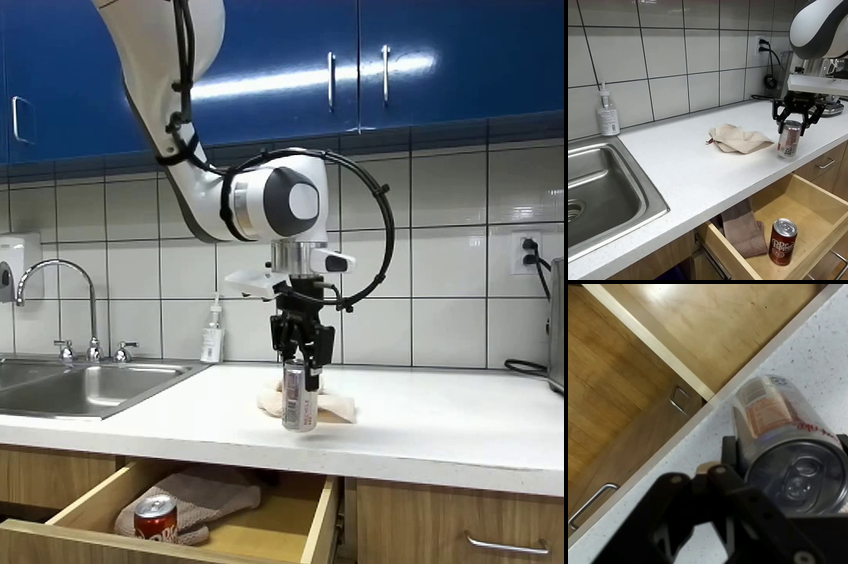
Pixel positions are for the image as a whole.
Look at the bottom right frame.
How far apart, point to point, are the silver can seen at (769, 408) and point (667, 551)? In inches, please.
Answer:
3.5 inches
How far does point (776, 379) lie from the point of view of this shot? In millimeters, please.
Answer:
192 millimeters
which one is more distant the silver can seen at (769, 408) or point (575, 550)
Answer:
point (575, 550)
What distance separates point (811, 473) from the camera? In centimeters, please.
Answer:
13.2 centimeters
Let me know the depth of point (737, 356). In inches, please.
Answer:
15.1 inches
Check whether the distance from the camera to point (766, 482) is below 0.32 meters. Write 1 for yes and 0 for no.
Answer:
1
